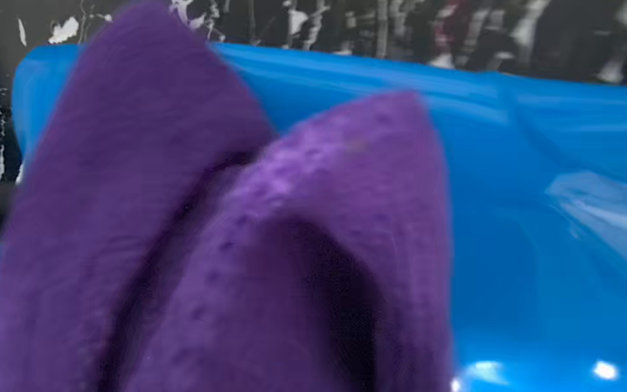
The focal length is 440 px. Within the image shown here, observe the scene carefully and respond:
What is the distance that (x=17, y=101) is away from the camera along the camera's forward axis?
0.17 m

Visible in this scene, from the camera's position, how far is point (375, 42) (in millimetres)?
156

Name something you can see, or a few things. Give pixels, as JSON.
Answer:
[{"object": "purple folds", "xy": [216, 283]}]

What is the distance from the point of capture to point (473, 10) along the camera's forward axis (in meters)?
0.15

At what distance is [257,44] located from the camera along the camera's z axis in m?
0.16

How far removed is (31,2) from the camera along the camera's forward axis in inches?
6.53

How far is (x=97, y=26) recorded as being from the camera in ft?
0.54
